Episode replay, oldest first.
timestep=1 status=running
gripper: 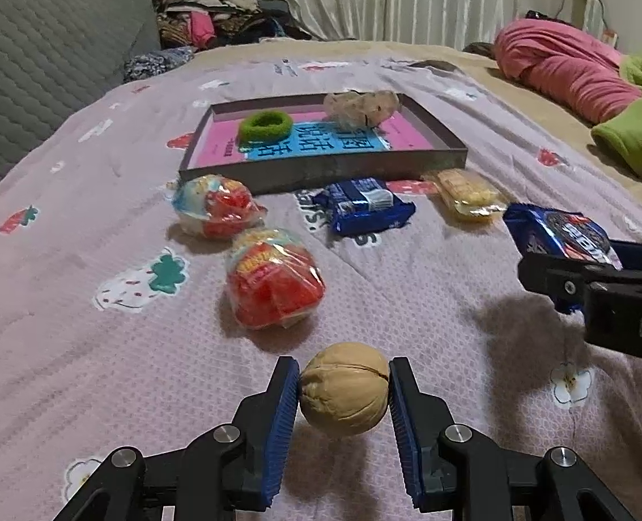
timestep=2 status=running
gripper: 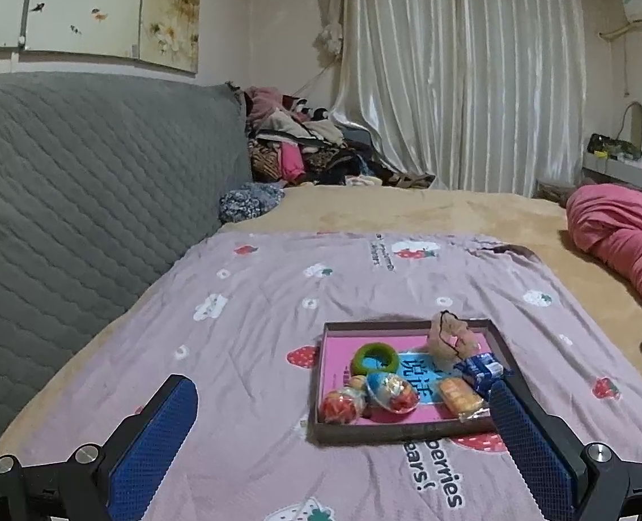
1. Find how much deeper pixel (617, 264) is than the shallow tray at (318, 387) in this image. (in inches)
10.6 inches
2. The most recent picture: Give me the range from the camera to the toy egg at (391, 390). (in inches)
16.6 inches
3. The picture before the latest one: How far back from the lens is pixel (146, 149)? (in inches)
16.8 inches
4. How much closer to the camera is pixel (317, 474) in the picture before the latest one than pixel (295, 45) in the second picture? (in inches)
91.3 inches
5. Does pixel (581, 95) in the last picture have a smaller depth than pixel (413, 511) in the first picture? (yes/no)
No
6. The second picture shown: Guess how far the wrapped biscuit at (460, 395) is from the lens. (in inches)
16.4 inches
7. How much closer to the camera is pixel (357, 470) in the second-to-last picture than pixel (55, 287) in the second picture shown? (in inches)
16.0 inches
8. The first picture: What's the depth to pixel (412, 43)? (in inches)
93.0 inches
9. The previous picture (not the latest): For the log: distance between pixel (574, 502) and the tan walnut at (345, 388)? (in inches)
2.8 inches
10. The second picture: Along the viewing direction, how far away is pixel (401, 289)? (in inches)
28.9 inches
